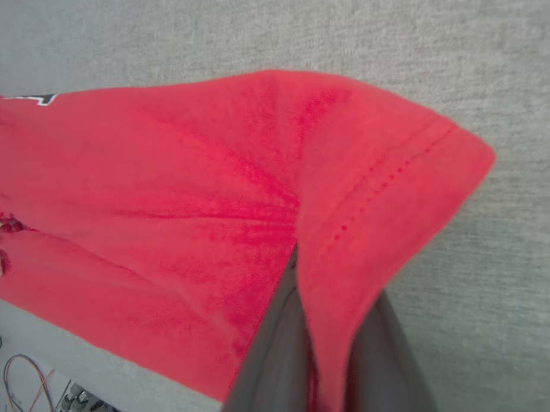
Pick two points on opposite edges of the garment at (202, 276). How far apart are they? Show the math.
Real span ≈ 13.8 cm
Edge pixels: (191, 387), (222, 78)
Apparent span = √((222 - 191)² + (387 - 78)²) = 311 px
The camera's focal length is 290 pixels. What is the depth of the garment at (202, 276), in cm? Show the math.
Distance from the camera = focal length × real span / apparent span = 290 × 13.8 / 311 = 12.9 cm
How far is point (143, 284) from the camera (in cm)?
14.5
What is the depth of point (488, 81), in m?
0.086
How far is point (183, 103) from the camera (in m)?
0.125
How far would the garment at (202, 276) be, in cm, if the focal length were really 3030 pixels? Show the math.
Distance from the camera = focal length × real span / apparent span = 3030 × 13.8 / 311 = 134.5 cm
